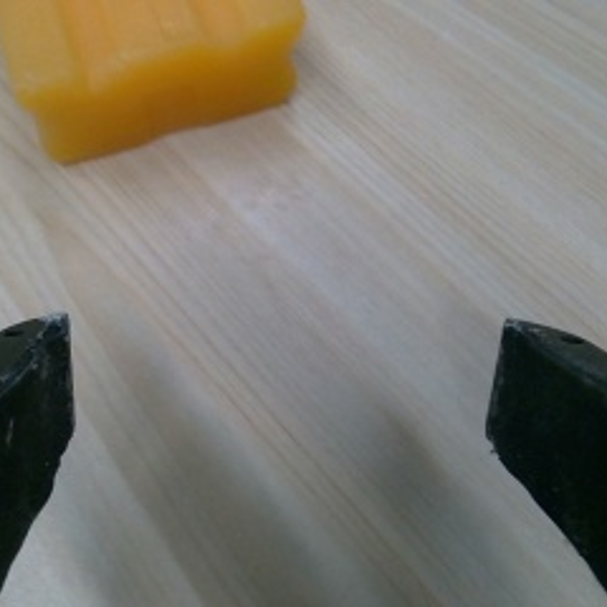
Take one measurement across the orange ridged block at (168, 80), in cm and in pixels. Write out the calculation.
Real size ~ 7.1 cm
Opposite edges: (11, 80), (294, 80)
Size in pixels = 294 - 11 = 283 px
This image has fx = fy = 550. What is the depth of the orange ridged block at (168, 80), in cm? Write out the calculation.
Depth = focal length * real size / size in pixels = 550 * 7.1 / 283 = 13.8 cm
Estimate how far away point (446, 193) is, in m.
0.14
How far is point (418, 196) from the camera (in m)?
0.14
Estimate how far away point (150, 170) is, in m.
0.15
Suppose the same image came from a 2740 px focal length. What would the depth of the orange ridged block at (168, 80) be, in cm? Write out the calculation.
Depth = focal length * real size / size in pixels = 2740 * 7.1 / 283 = 68.7 cm
